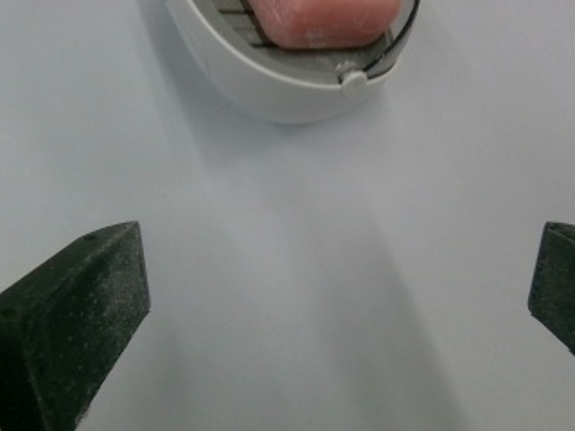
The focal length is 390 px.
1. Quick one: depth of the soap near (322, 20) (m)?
That's 0.132 m.
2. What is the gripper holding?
The gripper isn't holding anything.
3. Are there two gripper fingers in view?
Yes, one is at the left edge and one at the right.
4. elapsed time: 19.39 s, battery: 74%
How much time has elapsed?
The elapsed time is 19.39 s.
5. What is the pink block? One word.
Soap
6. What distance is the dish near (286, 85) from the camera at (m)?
Maybe 0.138 m.
